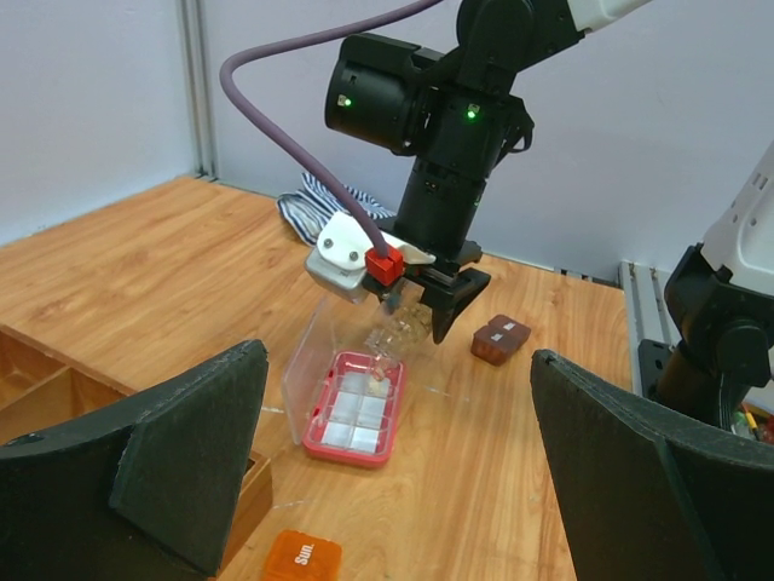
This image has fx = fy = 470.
Prompt: Give the distance from the end effector fingertips to the small orange block at (299, 557).
Response: The gap is 182 mm.

